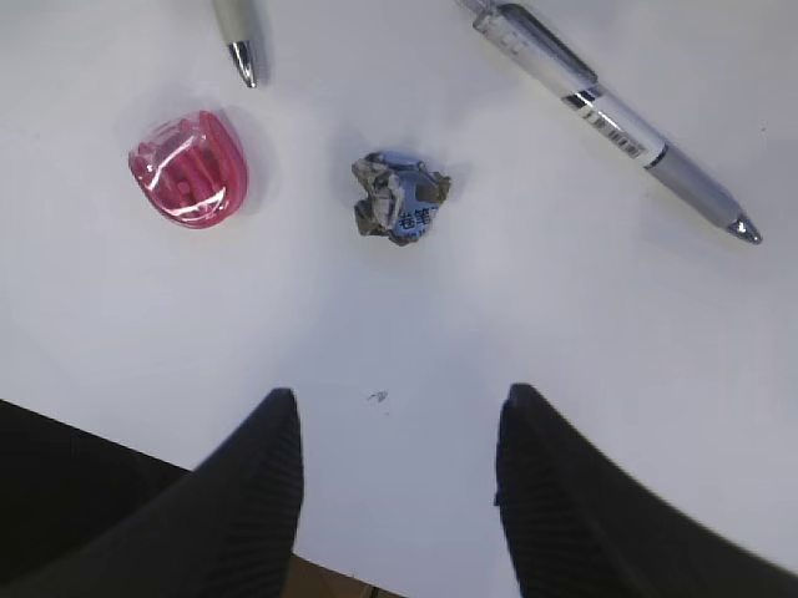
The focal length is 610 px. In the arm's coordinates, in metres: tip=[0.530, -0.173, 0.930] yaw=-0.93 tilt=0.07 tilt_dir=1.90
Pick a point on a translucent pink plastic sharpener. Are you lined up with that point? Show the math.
Translucent pink plastic sharpener: at (187, 167)
Where the gripper would land: (412, 212)
Offset right in the picture ≈ -0.085 m
Offset up in the picture ≈ 0.017 m
Picture right, in the arm's axes = (cos(yaw), sin(yaw)) = (cos(-0.93), sin(-0.93)) = (0.598, -0.802)
Picture up, in the arm's axes = (-sin(yaw), cos(yaw)) = (0.802, 0.598)
Move = offset right * picture right + offset up * picture up = -0.085 * (0.598, -0.802) + 0.017 * (0.802, 0.598) = (-0.037, 0.078) m
Goal = tip + move = (0.530, -0.173) + (-0.037, 0.078) = (0.493, -0.095) m
Distance to move = sqrt((-0.037)^2 + 0.078^2) = 0.086 m
Lined up (within 0.02 m)? 0.086 >= 0.02, so no
